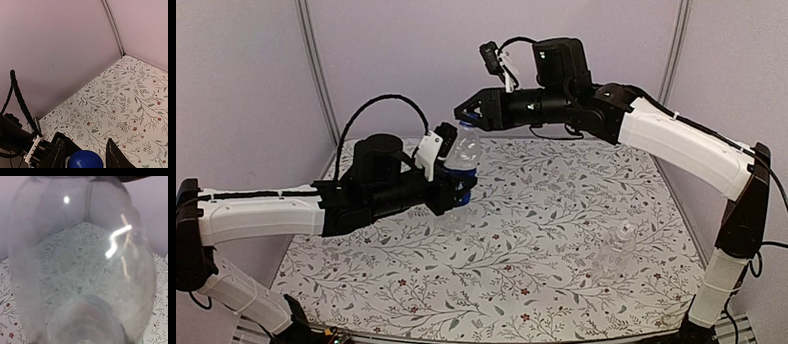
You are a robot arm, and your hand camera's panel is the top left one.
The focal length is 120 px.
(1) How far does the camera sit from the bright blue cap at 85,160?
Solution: ~8.4 cm
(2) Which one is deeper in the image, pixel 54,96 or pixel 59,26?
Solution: pixel 54,96
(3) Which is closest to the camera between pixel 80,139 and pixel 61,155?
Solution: pixel 61,155
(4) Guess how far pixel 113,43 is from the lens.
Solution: ~74.3 cm
